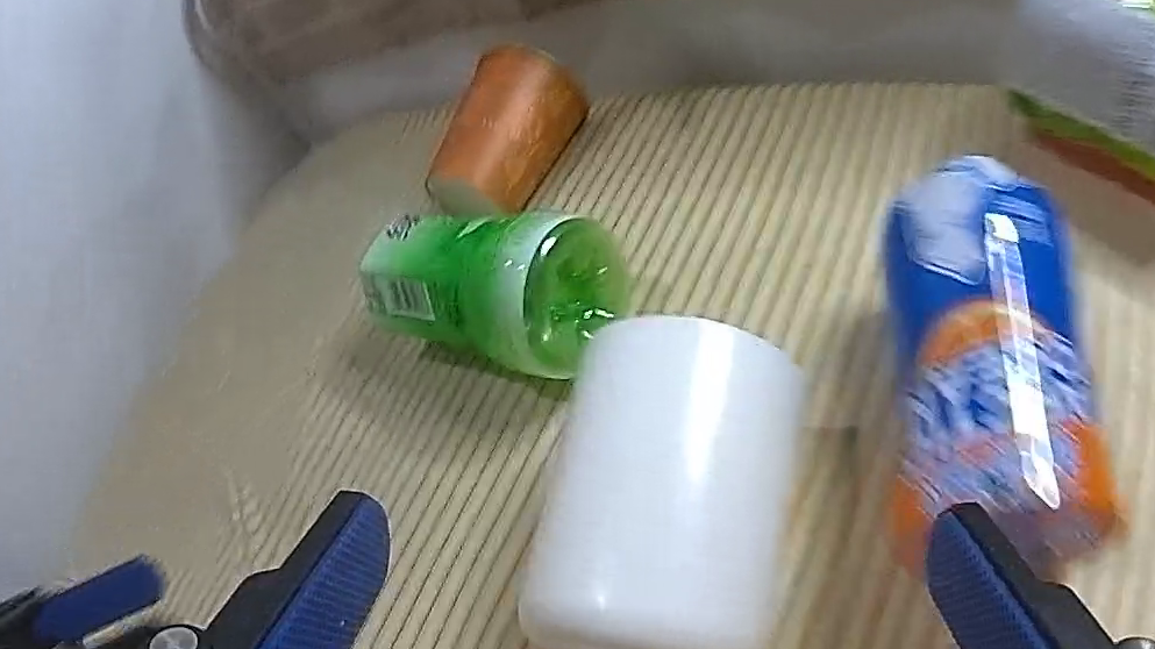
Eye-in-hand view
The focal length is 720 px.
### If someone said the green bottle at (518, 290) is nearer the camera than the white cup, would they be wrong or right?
wrong

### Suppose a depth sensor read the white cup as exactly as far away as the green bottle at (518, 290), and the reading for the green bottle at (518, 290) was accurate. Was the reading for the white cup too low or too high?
too high

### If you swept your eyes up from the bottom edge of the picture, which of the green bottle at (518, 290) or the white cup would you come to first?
the white cup

